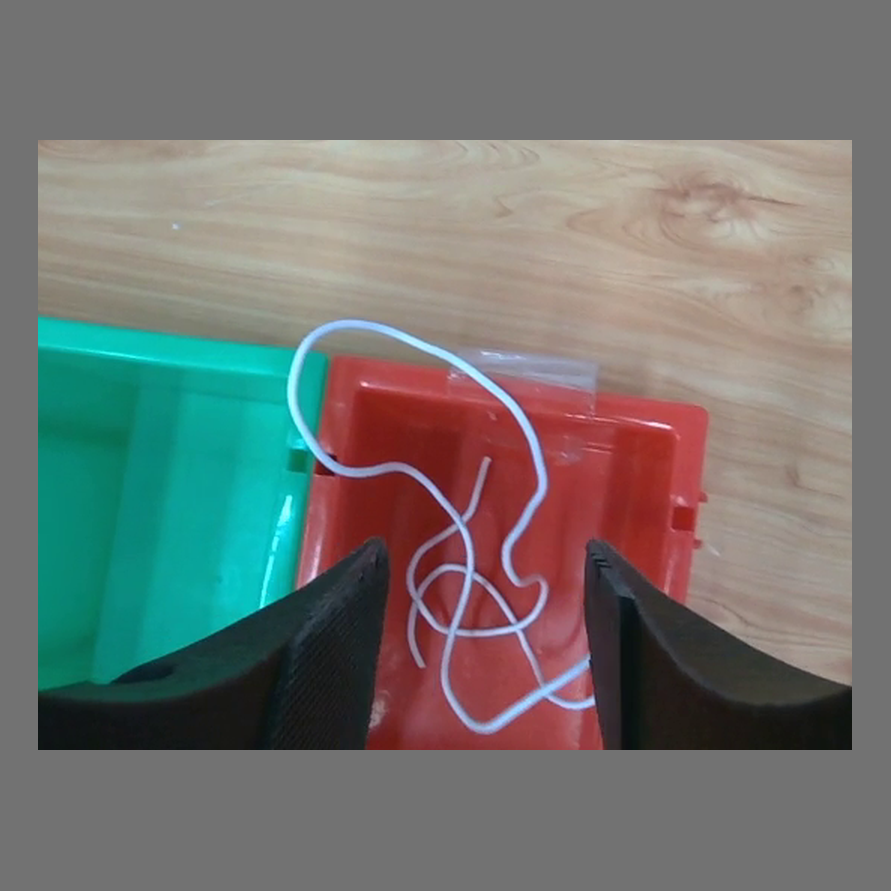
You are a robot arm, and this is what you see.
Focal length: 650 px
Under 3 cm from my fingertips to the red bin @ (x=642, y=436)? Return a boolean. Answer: false
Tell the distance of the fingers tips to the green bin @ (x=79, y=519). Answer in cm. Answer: I'd put it at 20.2 cm.
